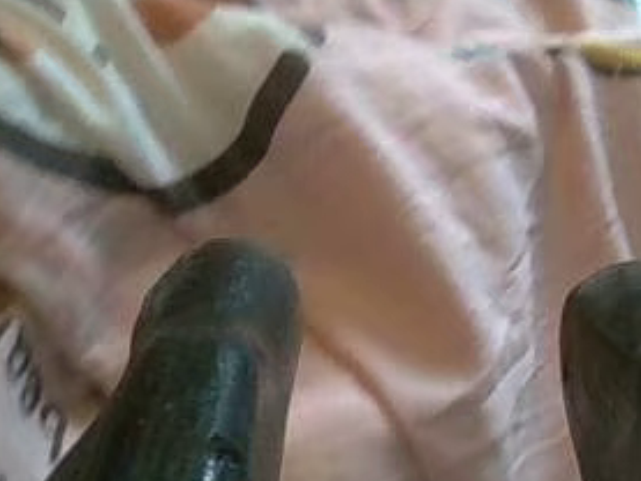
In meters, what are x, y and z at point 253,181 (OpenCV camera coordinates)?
(-0.021, -0.018, 0.288)

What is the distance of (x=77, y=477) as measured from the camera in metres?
0.065

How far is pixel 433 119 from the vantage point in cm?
29.8

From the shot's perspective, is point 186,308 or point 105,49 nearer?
point 186,308

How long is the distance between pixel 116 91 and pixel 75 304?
0.212 feet

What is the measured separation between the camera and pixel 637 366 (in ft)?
0.252

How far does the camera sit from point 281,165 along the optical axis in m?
0.286

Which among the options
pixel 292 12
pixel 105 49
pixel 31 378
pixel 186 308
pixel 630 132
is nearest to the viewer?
pixel 186 308

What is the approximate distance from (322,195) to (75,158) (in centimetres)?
7.2

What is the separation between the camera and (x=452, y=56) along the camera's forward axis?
32.8cm

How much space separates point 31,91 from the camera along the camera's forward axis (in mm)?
255

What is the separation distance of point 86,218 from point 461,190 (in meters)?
0.112

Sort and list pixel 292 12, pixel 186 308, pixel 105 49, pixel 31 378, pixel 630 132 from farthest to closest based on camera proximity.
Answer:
1. pixel 292 12
2. pixel 630 132
3. pixel 105 49
4. pixel 31 378
5. pixel 186 308

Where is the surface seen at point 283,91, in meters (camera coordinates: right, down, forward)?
(-0.012, -0.046, 0.289)

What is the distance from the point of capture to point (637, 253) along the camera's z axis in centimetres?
31.1

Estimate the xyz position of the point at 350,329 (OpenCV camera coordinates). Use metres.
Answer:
(0.008, 0.026, 0.268)

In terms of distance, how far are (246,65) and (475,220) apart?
86mm

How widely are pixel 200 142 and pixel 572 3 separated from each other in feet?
0.799

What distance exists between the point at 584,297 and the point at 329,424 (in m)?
0.162

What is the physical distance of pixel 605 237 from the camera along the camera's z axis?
0.307 meters

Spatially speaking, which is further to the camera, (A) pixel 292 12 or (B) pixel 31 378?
(A) pixel 292 12

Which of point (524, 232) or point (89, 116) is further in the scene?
point (524, 232)

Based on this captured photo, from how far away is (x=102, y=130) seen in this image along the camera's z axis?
0.266m
